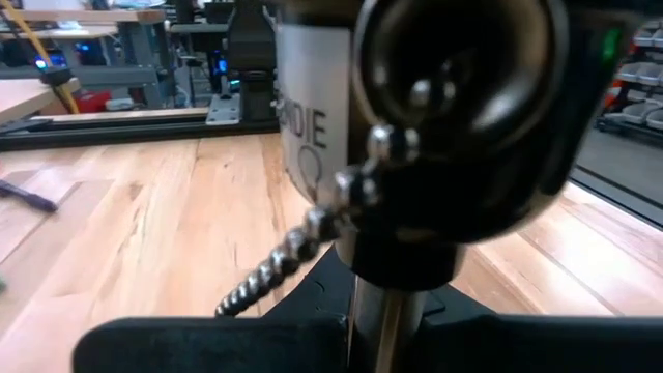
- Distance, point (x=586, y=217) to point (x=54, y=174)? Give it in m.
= 0.531
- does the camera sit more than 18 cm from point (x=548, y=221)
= yes
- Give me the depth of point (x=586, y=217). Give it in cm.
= 31.3
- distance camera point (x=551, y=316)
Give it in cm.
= 3.7
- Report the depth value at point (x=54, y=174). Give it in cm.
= 34.4
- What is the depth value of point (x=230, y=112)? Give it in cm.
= 48.7
